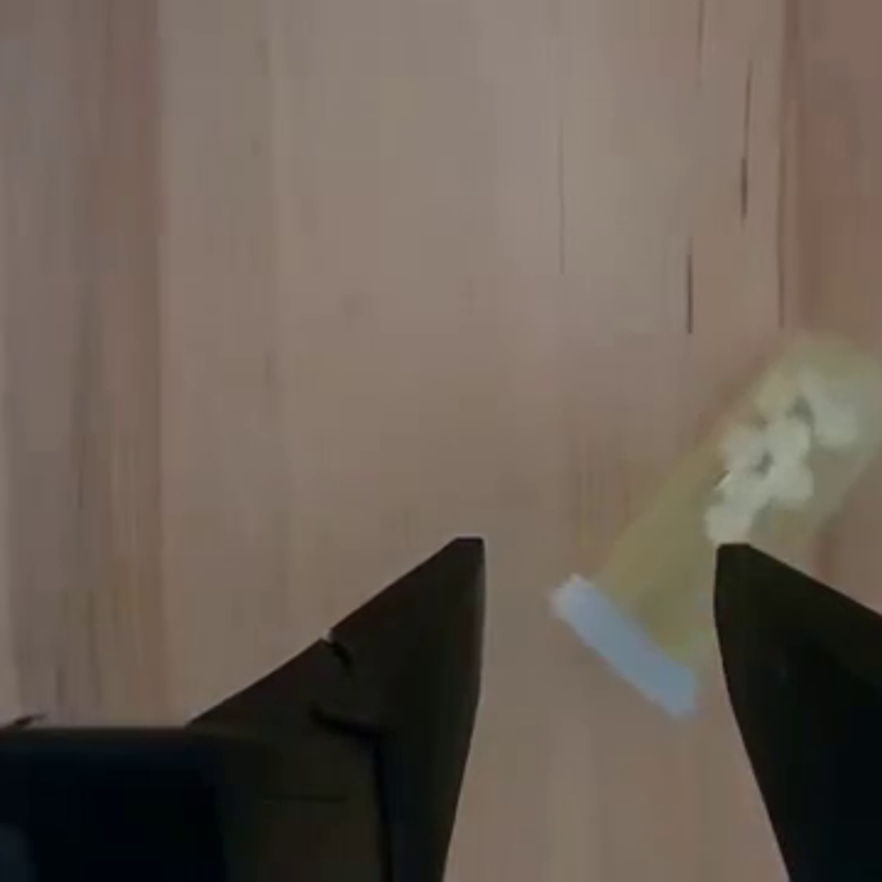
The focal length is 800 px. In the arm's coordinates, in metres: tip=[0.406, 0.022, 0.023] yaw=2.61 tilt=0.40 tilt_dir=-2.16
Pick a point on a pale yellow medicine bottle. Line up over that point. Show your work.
Pale yellow medicine bottle: at (746, 513)
Going straight down, the gripper lands at: (597, 566)
Offset right in the image ≈ 0.026 m
Offset up in the image ≈ 0.009 m
Image right, in the arm's axes = (cos(yaw), sin(yaw)) = (cos(2.61), sin(2.61)) = (-0.862, 0.507)
Image up, in the arm's axes = (-sin(yaw), cos(yaw)) = (-0.507, -0.862)
Move = offset right × image right + offset up × image up = 0.026 × (-0.862, 0.507) + 0.009 × (-0.507, -0.862) = (-0.027, 0.005) m
Target = tip + move = (0.406, 0.022) + (-0.027, 0.005) = (0.379, 0.027) m
Distance to move = √((-0.027)² + 0.005²) = 0.027 m
Lined up before the move (within 0.02 m)? 0.027 ≥ 0.02, so no
